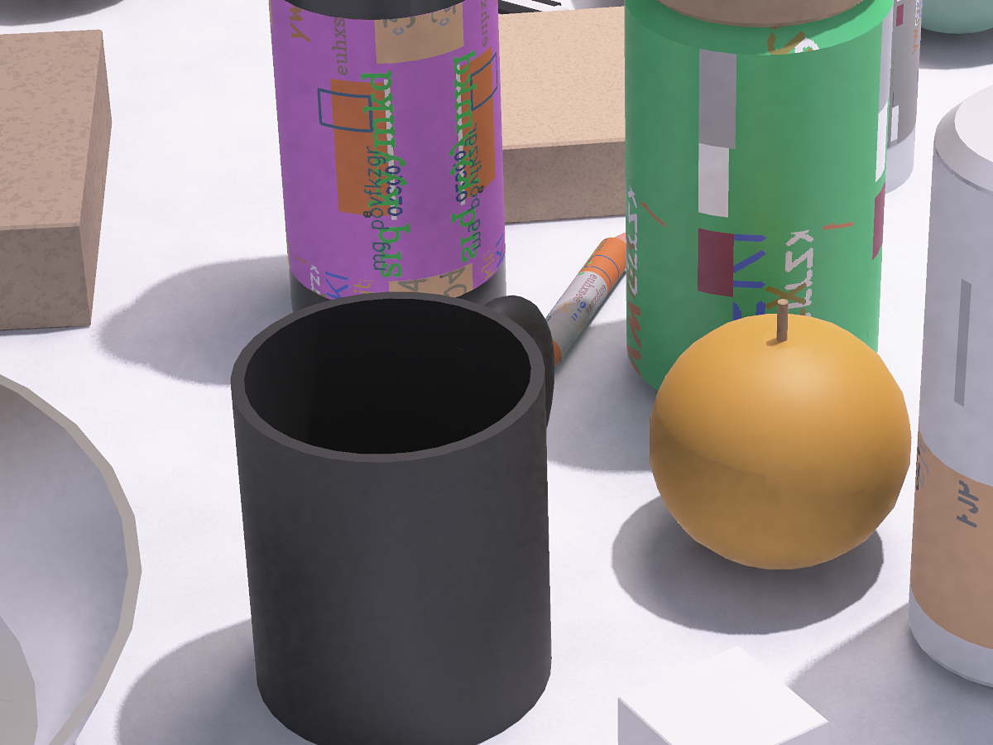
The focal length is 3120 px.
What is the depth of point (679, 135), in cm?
75.9
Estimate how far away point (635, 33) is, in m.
0.76
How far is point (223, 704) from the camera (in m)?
0.71
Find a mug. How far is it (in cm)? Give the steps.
Pixel: (400, 540)
Edge pixels: (242, 518), (548, 518)
Apparent span = 548 - 242 = 306 px
True span: about 6.7 cm
Distance from the camera = focal length * true span / apparent span = 3120 * 6.7 / 306 = 68.3 cm
